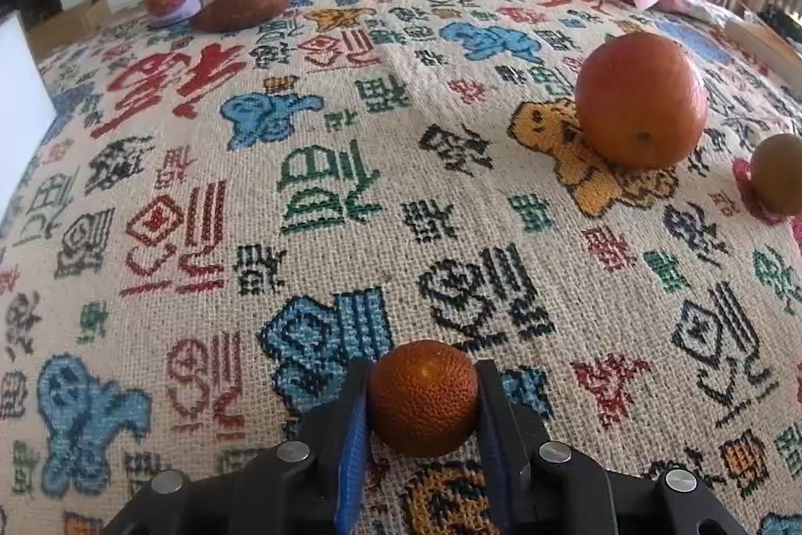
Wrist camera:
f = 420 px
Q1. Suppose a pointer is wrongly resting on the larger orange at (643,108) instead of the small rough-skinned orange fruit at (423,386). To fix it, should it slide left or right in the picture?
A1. left

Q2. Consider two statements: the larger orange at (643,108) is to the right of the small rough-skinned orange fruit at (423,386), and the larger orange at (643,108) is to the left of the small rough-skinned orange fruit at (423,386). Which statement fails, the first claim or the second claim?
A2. the second claim

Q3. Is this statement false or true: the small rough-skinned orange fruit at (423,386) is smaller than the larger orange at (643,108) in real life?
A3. true

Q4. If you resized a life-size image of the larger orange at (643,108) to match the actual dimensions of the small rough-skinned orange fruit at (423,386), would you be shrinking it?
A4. yes

